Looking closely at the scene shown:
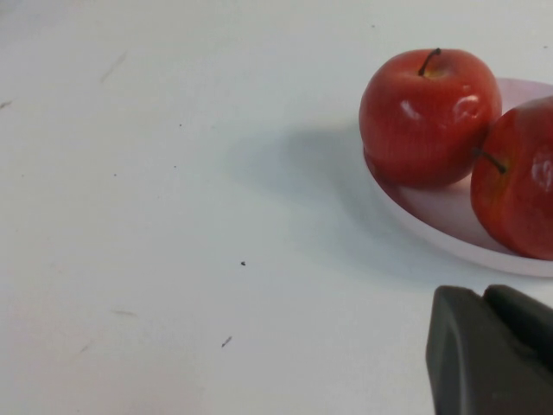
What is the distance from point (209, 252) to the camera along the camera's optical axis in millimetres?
301

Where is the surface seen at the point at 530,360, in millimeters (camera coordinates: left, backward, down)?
(-39, -81, 21)

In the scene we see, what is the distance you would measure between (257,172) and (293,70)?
0.149 metres

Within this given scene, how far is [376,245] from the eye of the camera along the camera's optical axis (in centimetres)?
30.0

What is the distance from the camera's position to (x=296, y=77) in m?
0.454

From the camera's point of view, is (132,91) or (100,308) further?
(132,91)

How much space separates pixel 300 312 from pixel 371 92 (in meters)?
0.136

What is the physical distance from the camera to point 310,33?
1.702 ft

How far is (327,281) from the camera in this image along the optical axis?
0.281 m

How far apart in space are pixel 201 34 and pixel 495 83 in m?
0.324

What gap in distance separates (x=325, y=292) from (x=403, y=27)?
349 mm

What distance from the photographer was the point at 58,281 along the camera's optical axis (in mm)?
291

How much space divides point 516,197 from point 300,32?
0.330m

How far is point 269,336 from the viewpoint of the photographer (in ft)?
0.842

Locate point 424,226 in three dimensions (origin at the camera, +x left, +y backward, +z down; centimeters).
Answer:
(-8.3, -28.9, 0.4)

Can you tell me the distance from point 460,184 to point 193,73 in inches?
10.20

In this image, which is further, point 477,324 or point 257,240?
point 257,240

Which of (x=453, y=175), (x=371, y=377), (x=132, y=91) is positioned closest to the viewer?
(x=371, y=377)

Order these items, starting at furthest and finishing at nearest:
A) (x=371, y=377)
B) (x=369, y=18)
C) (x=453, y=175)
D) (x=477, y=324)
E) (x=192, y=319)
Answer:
(x=369, y=18) → (x=453, y=175) → (x=192, y=319) → (x=371, y=377) → (x=477, y=324)

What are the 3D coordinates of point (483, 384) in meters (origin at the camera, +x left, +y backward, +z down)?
(-0.029, -0.073, 0.023)

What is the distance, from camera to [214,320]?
266 millimetres

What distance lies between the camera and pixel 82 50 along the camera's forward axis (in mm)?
510

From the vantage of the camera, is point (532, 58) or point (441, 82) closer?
point (441, 82)
